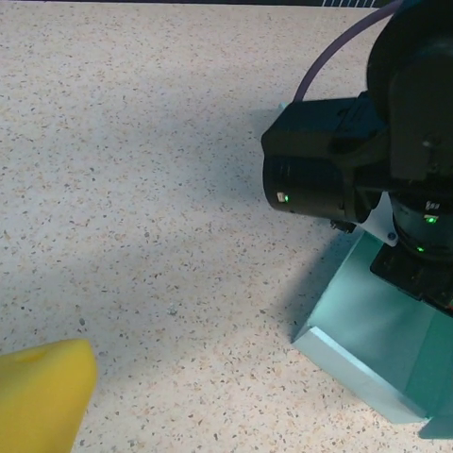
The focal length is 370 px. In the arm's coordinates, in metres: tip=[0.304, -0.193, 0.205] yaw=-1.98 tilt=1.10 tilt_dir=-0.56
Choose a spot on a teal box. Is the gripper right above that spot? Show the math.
Teal box: pixel (384, 343)
Where the gripper would land: (192, 433)
Offset right in the image ≈ 0.154 m
Offset up in the image ≈ 0.074 m
Image right, in the arm's axes = (cos(yaw), sin(yaw)) = (cos(-1.98), sin(-1.98)) = (-0.398, -0.917)
Image up, in the arm's axes = (-sin(yaw), cos(yaw)) = (0.917, -0.398)
Move = offset right × image right + offset up × image up = 0.154 × (-0.398, -0.917) + 0.074 × (0.917, -0.398) = (0.007, -0.171) m
Target = tip + move = (0.304, -0.193) + (0.007, -0.171) = (0.311, -0.364) m
Length of the move = √(0.007² + (-0.171)²) = 0.171 m
Lined up (within 0.02 m)? 0.171 ≥ 0.02, so no
